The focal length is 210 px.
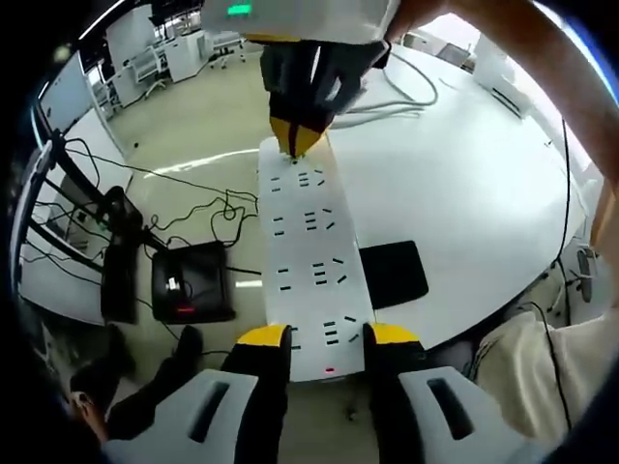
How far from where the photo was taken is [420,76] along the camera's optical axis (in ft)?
1.348

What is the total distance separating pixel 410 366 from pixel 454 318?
0.104m

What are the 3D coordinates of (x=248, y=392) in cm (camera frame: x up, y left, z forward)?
(-5.2, 2.5, 4.7)

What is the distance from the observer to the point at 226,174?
1101 mm

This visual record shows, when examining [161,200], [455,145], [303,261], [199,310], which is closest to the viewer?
[303,261]

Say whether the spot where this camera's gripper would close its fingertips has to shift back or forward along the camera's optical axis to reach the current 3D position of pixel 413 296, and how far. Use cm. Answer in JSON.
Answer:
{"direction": "forward", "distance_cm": 2.4}

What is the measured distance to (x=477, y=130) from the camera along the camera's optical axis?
30.8 centimetres

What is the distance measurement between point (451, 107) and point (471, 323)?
0.446 m

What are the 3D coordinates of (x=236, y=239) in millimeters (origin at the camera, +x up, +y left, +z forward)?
(-39, 431, 936)

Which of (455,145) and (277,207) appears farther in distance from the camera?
(455,145)

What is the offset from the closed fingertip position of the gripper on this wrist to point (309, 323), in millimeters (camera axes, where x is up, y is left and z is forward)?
(-10, 7, 1)

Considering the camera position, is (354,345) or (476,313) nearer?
(354,345)

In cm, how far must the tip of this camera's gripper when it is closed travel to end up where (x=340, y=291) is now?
2.0

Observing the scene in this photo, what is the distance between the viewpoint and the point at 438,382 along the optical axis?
0.198 ft

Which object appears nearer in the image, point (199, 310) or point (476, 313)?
point (476, 313)

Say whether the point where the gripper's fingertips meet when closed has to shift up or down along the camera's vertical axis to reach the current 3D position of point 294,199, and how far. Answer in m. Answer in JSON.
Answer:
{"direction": "up", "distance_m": 0.077}

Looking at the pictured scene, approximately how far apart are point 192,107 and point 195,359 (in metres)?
2.155

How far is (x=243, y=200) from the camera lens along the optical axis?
103.0cm

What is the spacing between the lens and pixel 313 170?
178 mm

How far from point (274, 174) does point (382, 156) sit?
0.124 m

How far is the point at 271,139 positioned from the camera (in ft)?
0.649

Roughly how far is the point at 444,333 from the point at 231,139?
1541 millimetres

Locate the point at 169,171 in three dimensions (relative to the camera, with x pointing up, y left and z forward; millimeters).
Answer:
(423, 1091, 1086)

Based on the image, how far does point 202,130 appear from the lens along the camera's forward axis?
4.240ft

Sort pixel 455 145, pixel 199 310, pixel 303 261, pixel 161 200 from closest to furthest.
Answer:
pixel 303 261 < pixel 455 145 < pixel 199 310 < pixel 161 200

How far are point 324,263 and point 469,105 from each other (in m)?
0.614

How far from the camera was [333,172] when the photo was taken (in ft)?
0.581
